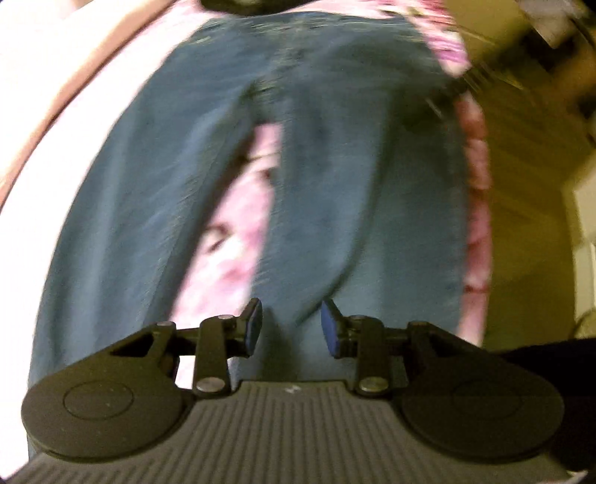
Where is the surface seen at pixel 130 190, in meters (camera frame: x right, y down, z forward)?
(-0.165, -0.054, 0.239)

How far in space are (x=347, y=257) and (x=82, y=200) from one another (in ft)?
0.953

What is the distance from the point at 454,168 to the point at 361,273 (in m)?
0.142

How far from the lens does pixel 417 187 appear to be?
0.716 feet

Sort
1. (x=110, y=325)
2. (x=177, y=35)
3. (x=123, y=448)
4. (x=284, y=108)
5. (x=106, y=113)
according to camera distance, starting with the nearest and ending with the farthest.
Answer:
(x=123, y=448) → (x=110, y=325) → (x=284, y=108) → (x=106, y=113) → (x=177, y=35)

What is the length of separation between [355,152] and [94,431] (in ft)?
0.806

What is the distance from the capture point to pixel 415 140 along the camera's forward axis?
23.4 cm

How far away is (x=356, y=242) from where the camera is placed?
203 mm

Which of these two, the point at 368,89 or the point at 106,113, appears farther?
the point at 106,113

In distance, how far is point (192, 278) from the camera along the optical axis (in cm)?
21.1

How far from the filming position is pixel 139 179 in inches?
9.55

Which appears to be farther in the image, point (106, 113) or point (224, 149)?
point (106, 113)

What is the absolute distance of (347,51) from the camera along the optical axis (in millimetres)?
274

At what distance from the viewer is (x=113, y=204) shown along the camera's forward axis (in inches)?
9.30

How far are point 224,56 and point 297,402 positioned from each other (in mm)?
375

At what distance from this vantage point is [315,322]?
0.186 m

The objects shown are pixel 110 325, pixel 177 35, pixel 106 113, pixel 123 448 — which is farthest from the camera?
pixel 177 35

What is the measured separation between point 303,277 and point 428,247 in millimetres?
101

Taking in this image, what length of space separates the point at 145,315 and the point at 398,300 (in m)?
0.198

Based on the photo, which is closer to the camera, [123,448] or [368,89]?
[123,448]

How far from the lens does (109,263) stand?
0.723 feet

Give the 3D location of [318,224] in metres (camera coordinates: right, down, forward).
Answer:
(0.018, -0.016, 0.215)

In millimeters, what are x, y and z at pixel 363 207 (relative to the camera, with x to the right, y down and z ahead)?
(54, -29, 211)
